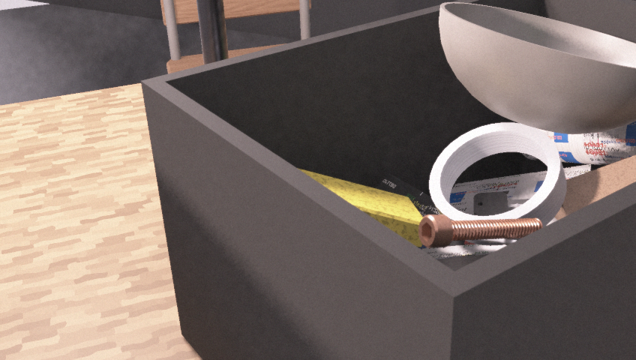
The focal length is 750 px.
Input: between the bowl seen at (541,71) and the key seen at (493,203) which is further from camera
(1) the key (2) the bowl
Output: (1)
Input: The spot at pixel (47,257): less than 20 in from camera?
(1) No (2) Yes
Output: (1)
Input: The spot at pixel (592,194) vs the bolt seen at (473,229): is the first one nearer the camera?
(1) Yes (2) No
Output: (2)
Input: Next: depth of the spot at pixel (178,289) minus depth of the spot at pixel (532,334).
(1) 10 in (2) 5 in
Output: (1)
Input: Depth to the spot at pixel (416,270), please.
(1) 18 in (2) 12 in (3) 26 in
Output: (2)
